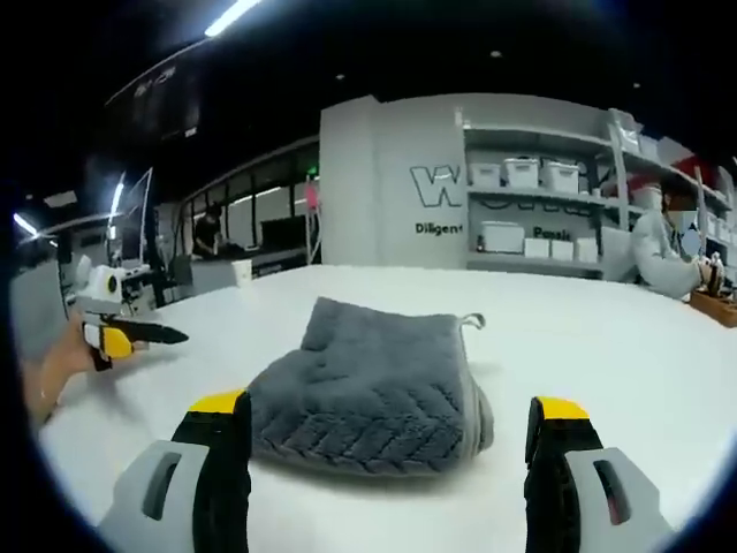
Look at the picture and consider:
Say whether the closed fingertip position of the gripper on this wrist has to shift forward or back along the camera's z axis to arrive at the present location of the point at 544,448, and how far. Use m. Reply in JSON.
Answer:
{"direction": "back", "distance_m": 0.074}

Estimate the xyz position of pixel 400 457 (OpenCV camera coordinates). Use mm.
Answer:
(11, 95, 110)

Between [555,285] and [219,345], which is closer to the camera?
[219,345]

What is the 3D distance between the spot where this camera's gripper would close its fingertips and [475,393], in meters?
0.05

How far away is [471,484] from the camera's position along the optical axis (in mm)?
110

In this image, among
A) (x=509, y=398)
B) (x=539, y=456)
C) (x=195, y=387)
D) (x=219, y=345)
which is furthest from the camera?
(x=219, y=345)

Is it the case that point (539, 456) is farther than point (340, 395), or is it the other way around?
point (340, 395)

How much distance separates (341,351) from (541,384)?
0.655ft

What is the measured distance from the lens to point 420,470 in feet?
0.35

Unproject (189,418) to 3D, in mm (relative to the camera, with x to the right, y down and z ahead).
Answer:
(-73, 51, 62)

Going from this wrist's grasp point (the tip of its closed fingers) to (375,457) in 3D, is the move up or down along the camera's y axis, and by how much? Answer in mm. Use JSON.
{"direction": "down", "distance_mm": 40}

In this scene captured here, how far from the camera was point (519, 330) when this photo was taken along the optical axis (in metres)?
0.31

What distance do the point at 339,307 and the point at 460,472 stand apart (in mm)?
207

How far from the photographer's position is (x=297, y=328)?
41.9 centimetres

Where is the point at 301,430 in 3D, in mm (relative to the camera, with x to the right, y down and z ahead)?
(-48, 89, 127)

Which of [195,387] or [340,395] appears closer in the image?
[340,395]

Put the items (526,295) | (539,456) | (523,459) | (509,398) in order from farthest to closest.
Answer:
(526,295)
(509,398)
(523,459)
(539,456)

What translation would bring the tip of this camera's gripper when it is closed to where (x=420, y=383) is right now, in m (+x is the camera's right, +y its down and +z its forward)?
(0.015, 0.006, 0.018)

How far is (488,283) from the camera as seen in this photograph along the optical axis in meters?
0.58

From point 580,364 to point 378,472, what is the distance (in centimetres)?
24.7

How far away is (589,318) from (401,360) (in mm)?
353

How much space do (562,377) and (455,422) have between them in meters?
0.17

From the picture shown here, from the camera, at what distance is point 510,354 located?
0.847ft

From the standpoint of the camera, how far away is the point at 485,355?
0.27 m

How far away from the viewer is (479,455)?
0.13 m

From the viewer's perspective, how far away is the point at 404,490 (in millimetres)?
115

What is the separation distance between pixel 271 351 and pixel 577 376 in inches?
15.87
